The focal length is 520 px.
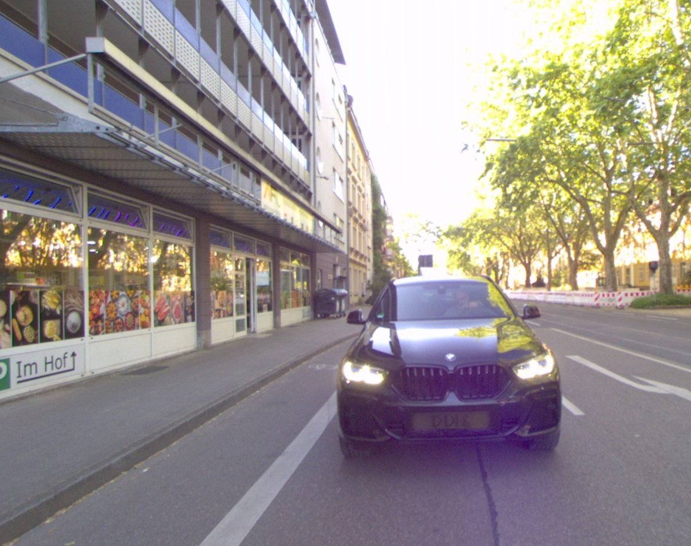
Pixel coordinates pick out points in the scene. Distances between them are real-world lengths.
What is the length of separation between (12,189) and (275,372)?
16.0ft

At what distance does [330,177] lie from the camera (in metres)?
30.2

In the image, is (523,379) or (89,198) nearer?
(523,379)

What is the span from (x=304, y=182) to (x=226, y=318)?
10.9 meters

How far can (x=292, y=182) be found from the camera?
862 inches

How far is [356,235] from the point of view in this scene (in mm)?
42576

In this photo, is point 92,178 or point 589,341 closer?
point 92,178

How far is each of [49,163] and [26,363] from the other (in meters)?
2.59

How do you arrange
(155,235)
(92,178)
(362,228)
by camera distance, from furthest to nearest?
1. (362,228)
2. (155,235)
3. (92,178)

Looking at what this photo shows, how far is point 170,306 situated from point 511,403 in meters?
9.04

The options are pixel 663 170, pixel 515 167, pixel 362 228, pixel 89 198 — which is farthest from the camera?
pixel 362 228

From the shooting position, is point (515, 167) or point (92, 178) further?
point (515, 167)

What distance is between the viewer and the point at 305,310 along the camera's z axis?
23.7m

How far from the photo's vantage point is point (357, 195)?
1731 inches

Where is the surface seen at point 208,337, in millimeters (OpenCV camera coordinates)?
(-2989, 1546, 13099)

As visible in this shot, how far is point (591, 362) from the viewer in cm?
1007

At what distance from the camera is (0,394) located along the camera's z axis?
7.19 meters

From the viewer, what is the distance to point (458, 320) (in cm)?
619

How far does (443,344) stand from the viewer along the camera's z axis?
4.80 metres

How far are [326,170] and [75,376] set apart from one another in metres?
21.9

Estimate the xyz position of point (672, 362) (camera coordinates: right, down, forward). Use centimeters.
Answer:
(666, 181, 945)

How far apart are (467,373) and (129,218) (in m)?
9.58

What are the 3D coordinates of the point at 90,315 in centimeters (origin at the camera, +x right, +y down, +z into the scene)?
(-377, 68, 902)
